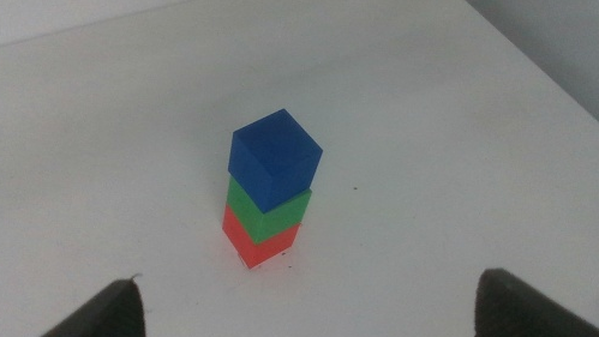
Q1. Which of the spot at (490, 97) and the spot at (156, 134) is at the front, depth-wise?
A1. The spot at (156, 134), I think.

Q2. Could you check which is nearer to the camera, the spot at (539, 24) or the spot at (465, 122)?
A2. The spot at (465, 122) sits closer.

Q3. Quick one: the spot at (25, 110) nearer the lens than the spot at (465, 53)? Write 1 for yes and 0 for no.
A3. 1

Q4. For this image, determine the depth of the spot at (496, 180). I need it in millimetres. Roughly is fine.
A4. About 637 millimetres from the camera.

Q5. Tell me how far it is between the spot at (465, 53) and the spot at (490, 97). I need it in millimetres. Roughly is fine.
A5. Roughly 84 millimetres in a straight line.

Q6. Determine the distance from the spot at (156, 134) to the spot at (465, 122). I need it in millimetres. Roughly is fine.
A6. 373 millimetres or so.

